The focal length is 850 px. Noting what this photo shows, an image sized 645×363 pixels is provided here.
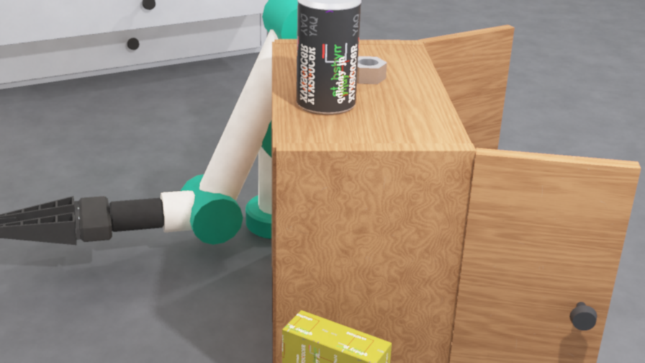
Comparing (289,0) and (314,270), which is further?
(289,0)

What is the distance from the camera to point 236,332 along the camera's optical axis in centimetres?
111.4

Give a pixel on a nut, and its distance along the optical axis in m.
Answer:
(371, 70), 0.988 m

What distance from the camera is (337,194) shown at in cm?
85.9

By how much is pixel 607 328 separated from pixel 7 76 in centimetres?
131.7

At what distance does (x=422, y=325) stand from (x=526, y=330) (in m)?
0.114

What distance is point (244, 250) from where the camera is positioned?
1.289 m

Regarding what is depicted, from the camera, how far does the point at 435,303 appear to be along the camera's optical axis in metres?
0.930

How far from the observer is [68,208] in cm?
121.0

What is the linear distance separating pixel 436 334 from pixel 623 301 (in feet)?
1.272

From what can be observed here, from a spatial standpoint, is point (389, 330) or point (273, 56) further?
point (273, 56)

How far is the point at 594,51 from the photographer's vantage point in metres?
2.152

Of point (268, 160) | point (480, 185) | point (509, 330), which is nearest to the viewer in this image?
point (480, 185)

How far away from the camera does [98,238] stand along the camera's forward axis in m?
1.167

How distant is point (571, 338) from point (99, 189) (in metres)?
0.849

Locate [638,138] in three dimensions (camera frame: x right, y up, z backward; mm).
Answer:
(629, 85, -1690)

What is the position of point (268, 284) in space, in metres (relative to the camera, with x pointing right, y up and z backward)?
(-0.078, -0.148, -1.211)

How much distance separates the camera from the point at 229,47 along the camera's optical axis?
2.023 m

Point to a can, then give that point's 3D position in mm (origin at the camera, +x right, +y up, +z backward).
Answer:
[327, 55], at (6, 130, -876)
